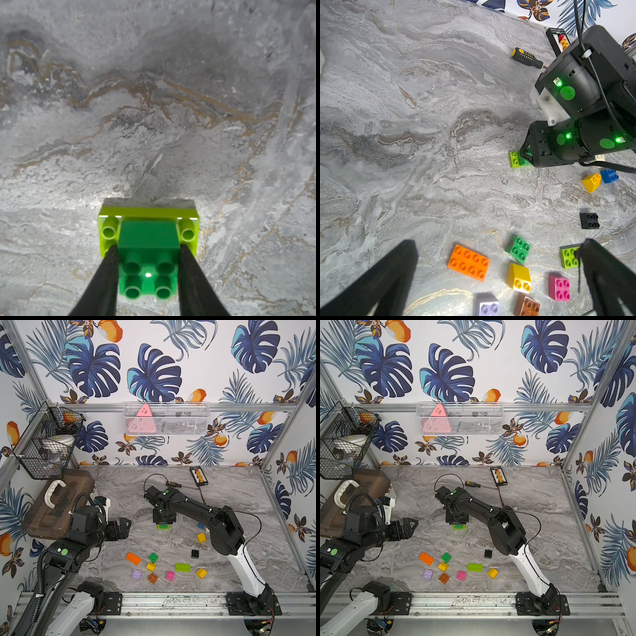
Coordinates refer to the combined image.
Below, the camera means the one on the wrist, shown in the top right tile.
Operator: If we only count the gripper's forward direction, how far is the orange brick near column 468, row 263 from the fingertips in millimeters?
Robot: 113 mm ahead.
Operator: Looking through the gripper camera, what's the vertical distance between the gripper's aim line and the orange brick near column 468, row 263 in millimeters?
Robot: A correction of 191 mm down.
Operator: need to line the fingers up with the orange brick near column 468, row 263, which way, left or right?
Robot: Hmm, left.
